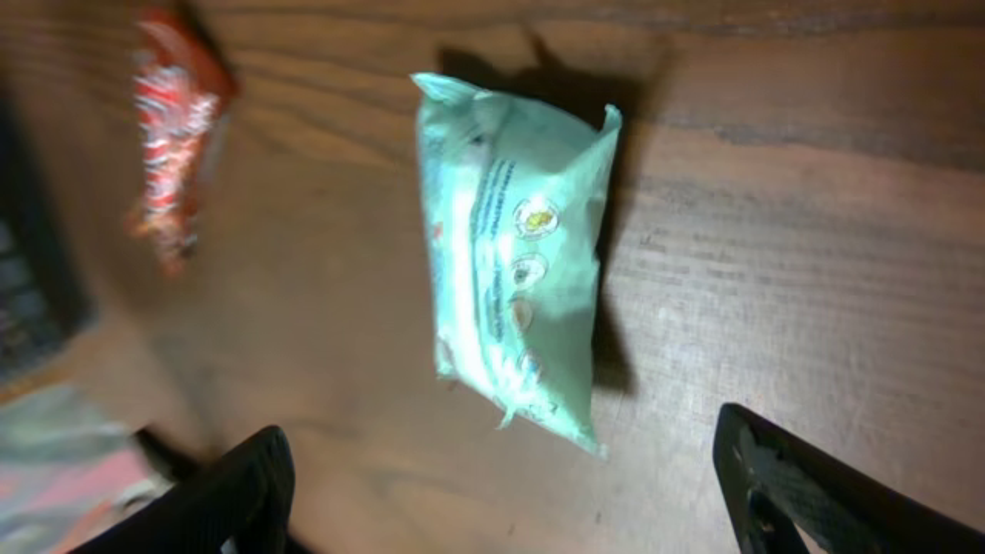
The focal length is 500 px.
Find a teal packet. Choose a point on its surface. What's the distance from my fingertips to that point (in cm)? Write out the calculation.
Where the fingertips would meet: pixel (487, 458), depth ~ 9.5 cm
Teal packet: pixel (514, 156), depth ~ 13.9 cm
Ahead = object depth - fingertip depth = 13.9 - 9.5 = 4.4 cm
Right of the fingertips ~ 0.8 cm
Down from the fingertips ~ -6.8 cm
Distance = sqrt(ahead**2 + right**2 + down**2) = sqrt(4.4**2 + 0.8**2 + (-6.8)**2) = 8.1 cm
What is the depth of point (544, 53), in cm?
15.4
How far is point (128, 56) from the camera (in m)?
0.29
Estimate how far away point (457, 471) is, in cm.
27.4
